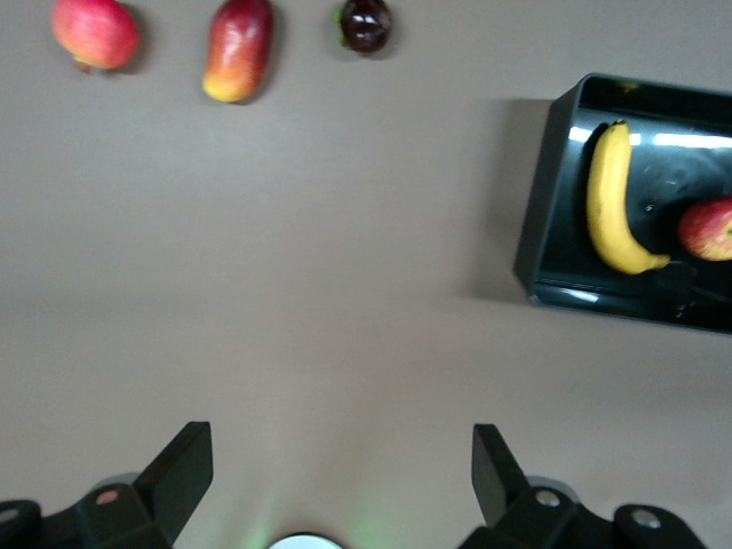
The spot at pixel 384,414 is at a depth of 63.6 cm.
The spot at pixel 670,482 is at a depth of 64.4 cm.
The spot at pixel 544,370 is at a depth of 61.0 cm.
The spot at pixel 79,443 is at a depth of 67.0 cm.
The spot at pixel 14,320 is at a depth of 62.3 cm.
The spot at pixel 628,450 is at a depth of 63.4 cm.
